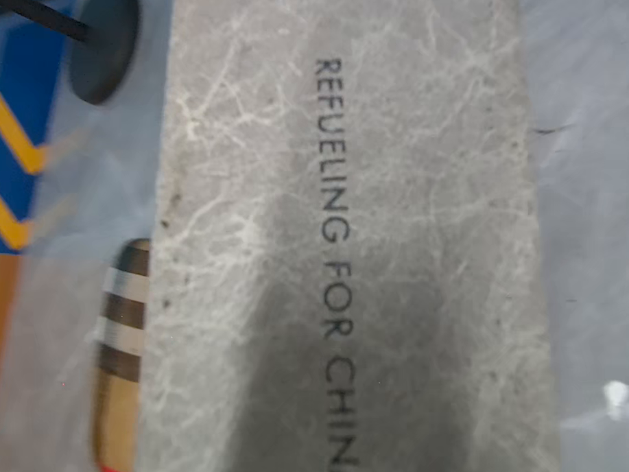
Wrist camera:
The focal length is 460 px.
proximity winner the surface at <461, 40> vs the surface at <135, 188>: The surface at <461, 40>.
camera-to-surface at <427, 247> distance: 3 inches.
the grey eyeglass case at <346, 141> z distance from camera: 3 inches.
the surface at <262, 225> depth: 3 inches.
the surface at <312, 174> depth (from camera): 3 inches.
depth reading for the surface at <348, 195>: 3 inches.
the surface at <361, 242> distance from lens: 3 inches.
